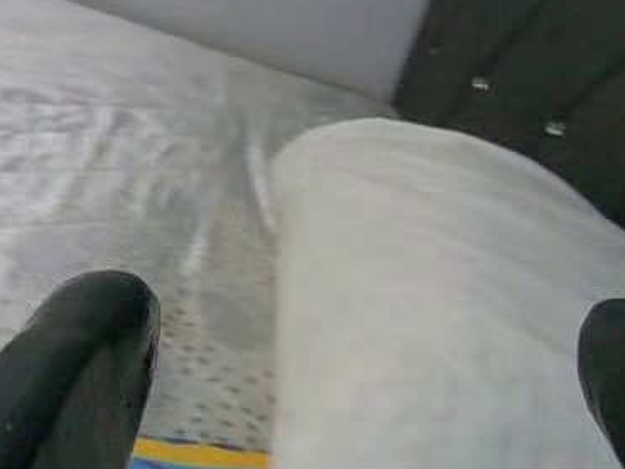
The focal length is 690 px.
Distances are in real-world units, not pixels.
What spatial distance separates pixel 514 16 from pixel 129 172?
61.9 centimetres

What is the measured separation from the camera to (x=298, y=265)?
0.50 meters

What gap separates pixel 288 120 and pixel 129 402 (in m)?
1.06

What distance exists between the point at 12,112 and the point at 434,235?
54.0 centimetres

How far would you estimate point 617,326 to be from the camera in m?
0.09

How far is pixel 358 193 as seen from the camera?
1.782 ft

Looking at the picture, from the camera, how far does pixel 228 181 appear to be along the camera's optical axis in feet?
2.71

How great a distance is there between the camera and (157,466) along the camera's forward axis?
0.39 meters

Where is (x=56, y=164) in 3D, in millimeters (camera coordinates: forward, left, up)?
(697, 257, 70)

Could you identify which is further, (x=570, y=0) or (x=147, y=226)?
(x=570, y=0)

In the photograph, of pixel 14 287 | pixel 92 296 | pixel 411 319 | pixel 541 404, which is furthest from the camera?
pixel 14 287

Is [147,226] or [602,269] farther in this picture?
[147,226]

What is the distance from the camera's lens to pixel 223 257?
65.8 centimetres

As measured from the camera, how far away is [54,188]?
2.141ft

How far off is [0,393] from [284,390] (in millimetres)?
324

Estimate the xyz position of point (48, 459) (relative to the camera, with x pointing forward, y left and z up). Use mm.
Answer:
(65, 25, -22)

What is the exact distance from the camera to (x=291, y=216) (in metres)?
0.60

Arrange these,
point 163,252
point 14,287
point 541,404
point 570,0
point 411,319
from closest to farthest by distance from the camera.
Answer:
point 541,404
point 411,319
point 14,287
point 163,252
point 570,0

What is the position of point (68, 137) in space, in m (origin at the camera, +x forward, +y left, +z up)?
(0.765, 0.268, 0.106)

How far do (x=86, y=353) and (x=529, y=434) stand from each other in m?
0.28

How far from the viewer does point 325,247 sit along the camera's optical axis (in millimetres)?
491

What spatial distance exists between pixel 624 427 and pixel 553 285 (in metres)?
0.33

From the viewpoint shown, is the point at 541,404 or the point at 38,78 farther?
the point at 38,78
